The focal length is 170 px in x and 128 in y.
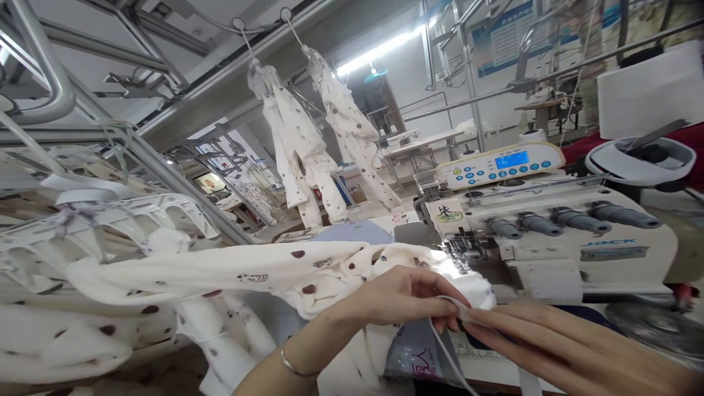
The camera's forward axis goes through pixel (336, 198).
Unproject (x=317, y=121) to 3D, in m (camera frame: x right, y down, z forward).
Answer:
(-0.268, -1.404, 2.381)

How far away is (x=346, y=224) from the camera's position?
78.2cm

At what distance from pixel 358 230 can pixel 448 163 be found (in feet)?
1.60

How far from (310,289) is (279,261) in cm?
13.1

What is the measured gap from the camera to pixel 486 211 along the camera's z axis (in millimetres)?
247

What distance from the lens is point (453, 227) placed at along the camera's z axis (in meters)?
0.26

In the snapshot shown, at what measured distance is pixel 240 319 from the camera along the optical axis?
13.75 inches

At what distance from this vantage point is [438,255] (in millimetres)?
283

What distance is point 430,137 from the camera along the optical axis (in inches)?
90.34

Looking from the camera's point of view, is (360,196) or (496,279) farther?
(360,196)

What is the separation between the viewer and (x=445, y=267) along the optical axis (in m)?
0.27

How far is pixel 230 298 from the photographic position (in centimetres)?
36.2

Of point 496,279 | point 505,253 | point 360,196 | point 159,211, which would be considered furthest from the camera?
point 360,196

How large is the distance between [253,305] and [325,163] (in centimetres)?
88.5

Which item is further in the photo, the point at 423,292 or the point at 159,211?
the point at 159,211

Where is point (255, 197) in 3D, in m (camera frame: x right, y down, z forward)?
(-1.510, -0.036, 3.211)

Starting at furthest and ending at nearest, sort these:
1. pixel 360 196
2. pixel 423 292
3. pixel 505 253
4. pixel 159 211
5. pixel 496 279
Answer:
pixel 360 196, pixel 159 211, pixel 496 279, pixel 505 253, pixel 423 292

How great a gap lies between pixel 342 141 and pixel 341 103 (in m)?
0.25

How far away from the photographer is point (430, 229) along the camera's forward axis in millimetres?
269

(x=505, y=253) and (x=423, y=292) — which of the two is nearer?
(x=423, y=292)

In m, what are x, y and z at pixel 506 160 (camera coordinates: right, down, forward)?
(0.266, -0.080, 0.271)

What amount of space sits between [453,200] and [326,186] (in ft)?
2.49

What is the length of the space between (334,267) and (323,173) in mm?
693
